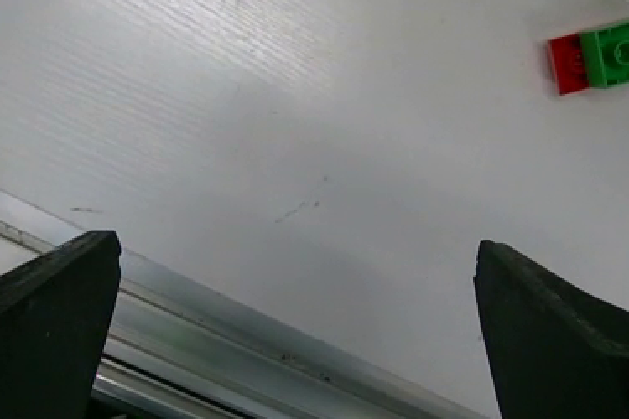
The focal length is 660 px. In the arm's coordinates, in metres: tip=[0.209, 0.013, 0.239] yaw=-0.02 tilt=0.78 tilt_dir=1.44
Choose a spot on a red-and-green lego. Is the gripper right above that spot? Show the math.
Red-and-green lego: pixel (606, 54)
Spot straight below the gripper: (268, 160)
Offset right in the picture ≈ 0.181 m
Offset up in the picture ≈ 0.060 m
Picture right, in the arm's axes = (cos(yaw), sin(yaw)) = (cos(-0.02), sin(-0.02)) = (1.000, -0.020)
Picture up, in the arm's axes = (-sin(yaw), cos(yaw)) = (0.020, 1.000)
Move = offset right * picture right + offset up * picture up = 0.181 * (1.000, -0.020) + 0.060 * (0.020, 1.000) = (0.182, 0.056) m
Goal = tip + move = (0.209, 0.013) + (0.182, 0.056) = (0.391, 0.069) m
Distance to move = sqrt(0.182^2 + 0.056^2) = 0.190 m
Lined up (within 0.02 m)? 0.190 >= 0.02, so no
